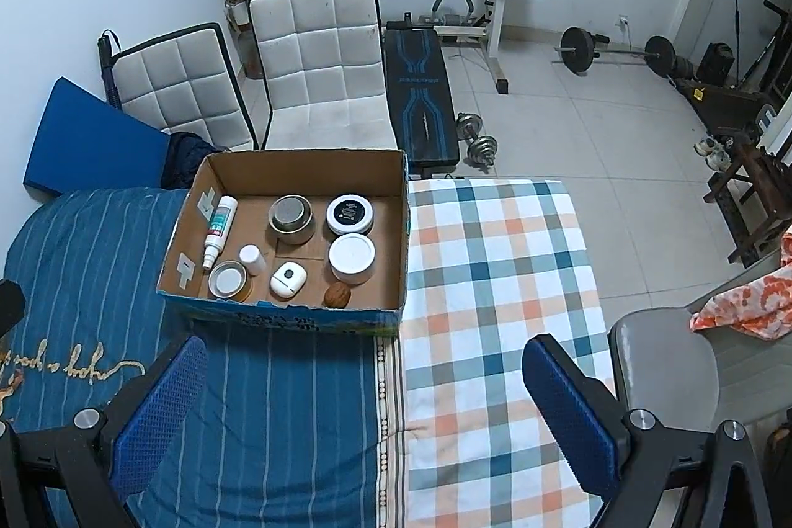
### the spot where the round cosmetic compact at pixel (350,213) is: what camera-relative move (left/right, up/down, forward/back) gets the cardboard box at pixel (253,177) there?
Right: 17 cm, down: 6 cm, back: 3 cm.

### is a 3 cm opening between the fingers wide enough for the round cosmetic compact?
No.

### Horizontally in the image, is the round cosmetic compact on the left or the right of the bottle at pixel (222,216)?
Right.

